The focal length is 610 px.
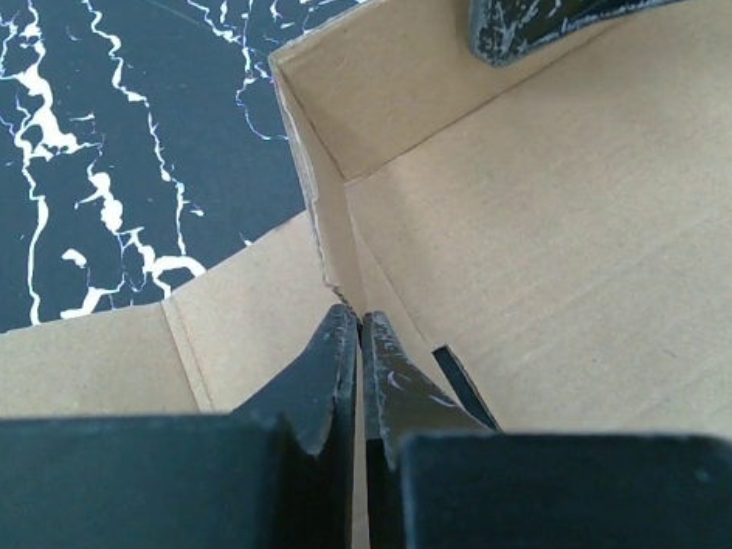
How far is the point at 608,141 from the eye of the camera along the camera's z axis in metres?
0.167

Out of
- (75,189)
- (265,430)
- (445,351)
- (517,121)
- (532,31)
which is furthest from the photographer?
(75,189)

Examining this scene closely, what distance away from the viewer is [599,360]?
14.6 centimetres

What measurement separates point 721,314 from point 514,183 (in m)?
0.062

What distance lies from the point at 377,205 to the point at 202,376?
71 millimetres

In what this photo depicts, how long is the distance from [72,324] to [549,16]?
16.4 cm

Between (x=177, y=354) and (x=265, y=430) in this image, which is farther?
(x=177, y=354)

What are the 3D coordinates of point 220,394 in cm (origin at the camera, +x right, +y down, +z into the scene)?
(-4.0, 3.3, 17.1)

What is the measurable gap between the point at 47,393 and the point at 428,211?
0.125m

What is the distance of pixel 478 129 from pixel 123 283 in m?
0.124

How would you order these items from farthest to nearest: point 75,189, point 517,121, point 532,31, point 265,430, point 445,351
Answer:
point 75,189, point 517,121, point 445,351, point 532,31, point 265,430

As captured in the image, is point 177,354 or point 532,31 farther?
point 177,354

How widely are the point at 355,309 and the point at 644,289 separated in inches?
2.83

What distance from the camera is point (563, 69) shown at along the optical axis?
181 millimetres

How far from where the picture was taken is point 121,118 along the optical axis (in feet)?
0.751

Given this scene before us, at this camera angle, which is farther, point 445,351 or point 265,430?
point 445,351

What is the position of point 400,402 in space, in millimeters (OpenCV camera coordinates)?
(5, 19, 90)

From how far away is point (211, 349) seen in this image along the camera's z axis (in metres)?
0.178

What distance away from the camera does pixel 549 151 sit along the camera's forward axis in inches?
6.75

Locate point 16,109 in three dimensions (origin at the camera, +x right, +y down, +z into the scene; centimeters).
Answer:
(-14.7, -6.9, 25.0)

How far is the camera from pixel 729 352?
0.138 m

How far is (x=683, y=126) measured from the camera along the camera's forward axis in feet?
0.534

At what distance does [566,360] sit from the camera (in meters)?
0.148
